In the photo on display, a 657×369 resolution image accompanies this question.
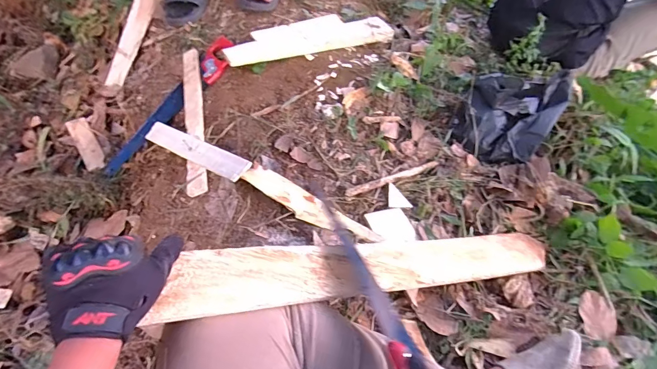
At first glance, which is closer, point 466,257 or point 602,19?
point 466,257

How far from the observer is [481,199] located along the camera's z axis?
895 millimetres

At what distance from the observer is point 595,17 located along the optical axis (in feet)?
4.025

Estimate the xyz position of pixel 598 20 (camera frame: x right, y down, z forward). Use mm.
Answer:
(879, -532, 1240)

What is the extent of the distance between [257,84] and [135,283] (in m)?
0.687

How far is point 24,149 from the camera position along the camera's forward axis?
3.857 ft

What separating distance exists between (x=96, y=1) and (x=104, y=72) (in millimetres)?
306

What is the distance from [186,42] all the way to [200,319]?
942 mm

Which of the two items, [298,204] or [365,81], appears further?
[365,81]

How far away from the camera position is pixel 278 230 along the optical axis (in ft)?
2.514

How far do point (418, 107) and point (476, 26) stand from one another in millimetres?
794

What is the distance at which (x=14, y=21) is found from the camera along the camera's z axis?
5.188ft

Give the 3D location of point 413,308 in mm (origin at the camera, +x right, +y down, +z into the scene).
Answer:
(155, 226, 693)

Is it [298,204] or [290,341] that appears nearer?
[290,341]

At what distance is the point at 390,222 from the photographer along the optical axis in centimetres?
81.9

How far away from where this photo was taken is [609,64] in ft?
4.515

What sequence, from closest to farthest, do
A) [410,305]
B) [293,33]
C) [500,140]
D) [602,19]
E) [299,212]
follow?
1. [410,305]
2. [299,212]
3. [500,140]
4. [293,33]
5. [602,19]

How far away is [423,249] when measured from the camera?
695mm

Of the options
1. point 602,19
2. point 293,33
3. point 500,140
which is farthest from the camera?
point 602,19

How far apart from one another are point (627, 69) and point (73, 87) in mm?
2238

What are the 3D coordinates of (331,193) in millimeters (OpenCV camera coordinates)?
(7, 19, 841)

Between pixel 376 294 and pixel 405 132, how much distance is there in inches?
20.44

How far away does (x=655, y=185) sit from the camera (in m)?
0.976
